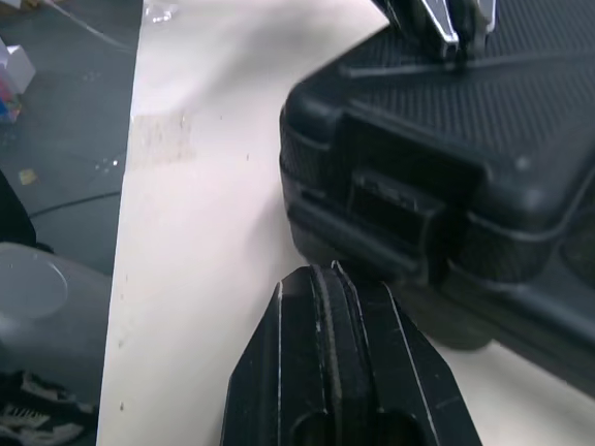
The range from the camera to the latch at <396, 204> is 3 in.
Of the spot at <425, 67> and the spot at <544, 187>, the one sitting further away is the spot at <425, 67>.
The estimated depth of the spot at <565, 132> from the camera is 3 in.
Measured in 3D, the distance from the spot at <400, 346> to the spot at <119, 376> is 3 in.
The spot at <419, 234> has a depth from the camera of 3 in.
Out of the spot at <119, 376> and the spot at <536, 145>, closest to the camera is the spot at <536, 145>.
